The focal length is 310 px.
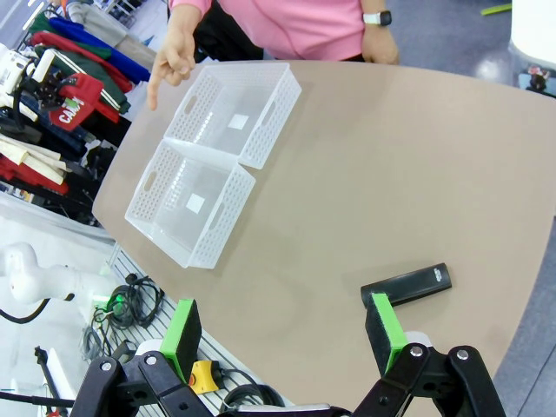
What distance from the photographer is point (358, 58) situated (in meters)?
0.71

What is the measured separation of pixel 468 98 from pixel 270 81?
407 mm

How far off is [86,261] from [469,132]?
7.440 feet

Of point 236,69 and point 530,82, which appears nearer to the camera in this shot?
point 236,69

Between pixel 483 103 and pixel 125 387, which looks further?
pixel 483 103

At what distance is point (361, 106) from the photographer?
527 millimetres

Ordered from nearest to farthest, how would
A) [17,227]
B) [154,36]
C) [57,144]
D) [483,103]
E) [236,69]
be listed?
[483,103] < [236,69] < [17,227] < [57,144] < [154,36]

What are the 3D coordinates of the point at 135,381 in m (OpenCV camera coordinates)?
(-0.047, 0.054, 0.085)

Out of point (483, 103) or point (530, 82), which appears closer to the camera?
point (483, 103)

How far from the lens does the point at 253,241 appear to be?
563mm

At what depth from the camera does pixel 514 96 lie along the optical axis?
1.229 feet

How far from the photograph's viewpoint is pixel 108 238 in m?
2.26

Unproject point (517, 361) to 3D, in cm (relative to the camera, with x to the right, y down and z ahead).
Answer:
(91.6, 56.3, 86.1)

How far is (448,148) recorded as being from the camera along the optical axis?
1.378ft

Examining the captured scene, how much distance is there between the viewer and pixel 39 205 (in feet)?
6.64

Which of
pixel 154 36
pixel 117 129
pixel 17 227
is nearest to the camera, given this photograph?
pixel 17 227

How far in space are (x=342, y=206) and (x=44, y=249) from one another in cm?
196.1

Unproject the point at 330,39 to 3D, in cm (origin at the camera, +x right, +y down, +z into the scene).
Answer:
(11.9, -39.9, 63.5)

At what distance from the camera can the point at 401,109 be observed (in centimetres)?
48.2

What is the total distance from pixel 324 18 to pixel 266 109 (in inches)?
10.45

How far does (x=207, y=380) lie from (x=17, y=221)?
5.494ft

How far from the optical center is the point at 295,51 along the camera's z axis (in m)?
0.69

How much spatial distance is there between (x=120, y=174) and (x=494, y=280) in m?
1.04
